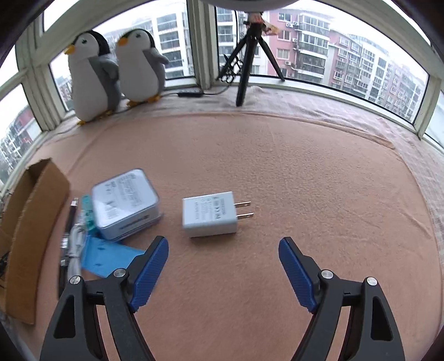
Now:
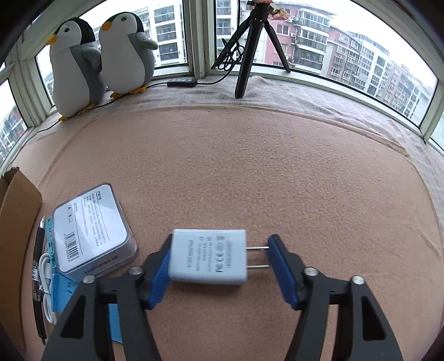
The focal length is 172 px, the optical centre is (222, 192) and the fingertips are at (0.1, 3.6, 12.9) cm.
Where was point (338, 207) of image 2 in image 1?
[316, 185]
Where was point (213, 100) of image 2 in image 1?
[217, 108]
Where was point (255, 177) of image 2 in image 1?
[250, 164]
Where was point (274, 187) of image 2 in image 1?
[264, 170]
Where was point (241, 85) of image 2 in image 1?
[241, 95]
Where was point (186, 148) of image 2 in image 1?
[197, 145]
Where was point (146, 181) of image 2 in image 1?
[166, 168]
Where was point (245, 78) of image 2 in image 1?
[244, 89]
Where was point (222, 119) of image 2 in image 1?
[225, 123]
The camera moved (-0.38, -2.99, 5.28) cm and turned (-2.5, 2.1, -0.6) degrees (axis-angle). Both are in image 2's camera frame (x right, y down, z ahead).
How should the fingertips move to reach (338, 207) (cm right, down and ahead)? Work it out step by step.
Match in image 1: (316, 185)
Lens distortion: too large to triangulate
Depth by eye ≈ 13.8 cm
Right of the camera ≈ 11.1 cm
Down from the camera ≈ 1.5 cm
Offset = (right, down, depth) - fingertips = (11.1, 1.5, 13.8) - (0.1, 3.6, 12.9) = (11.0, -2.1, 0.9) cm
Between the fingers? no
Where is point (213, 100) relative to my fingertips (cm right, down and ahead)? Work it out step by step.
Match in image 1: (217, 108)
Lens distortion: too large to triangulate
Depth by eye ≈ 25.2 cm
Right of the camera ≈ -1.5 cm
Down from the camera ≈ -15.0 cm
Offset = (right, down, depth) - fingertips = (-1.5, -15.0, 25.2) - (0.1, 3.6, 12.9) = (-1.6, -18.6, 12.3) cm
Between the fingers? no
